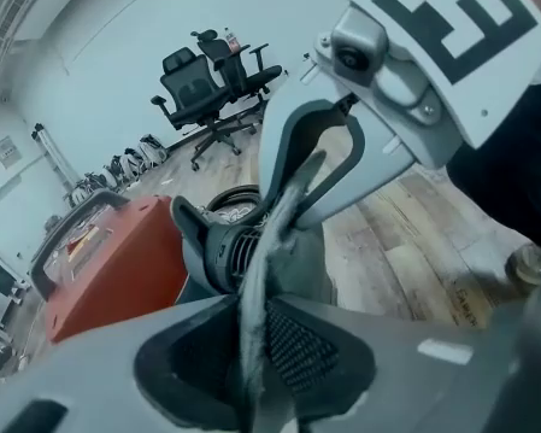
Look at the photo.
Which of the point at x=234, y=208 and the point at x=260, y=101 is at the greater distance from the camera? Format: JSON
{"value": "point at x=260, y=101"}
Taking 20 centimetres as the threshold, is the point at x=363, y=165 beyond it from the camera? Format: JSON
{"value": false}
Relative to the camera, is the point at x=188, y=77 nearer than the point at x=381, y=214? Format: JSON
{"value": false}
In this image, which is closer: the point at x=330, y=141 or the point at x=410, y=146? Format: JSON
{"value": "point at x=410, y=146"}
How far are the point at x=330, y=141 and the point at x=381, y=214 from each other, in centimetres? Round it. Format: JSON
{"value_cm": 62}
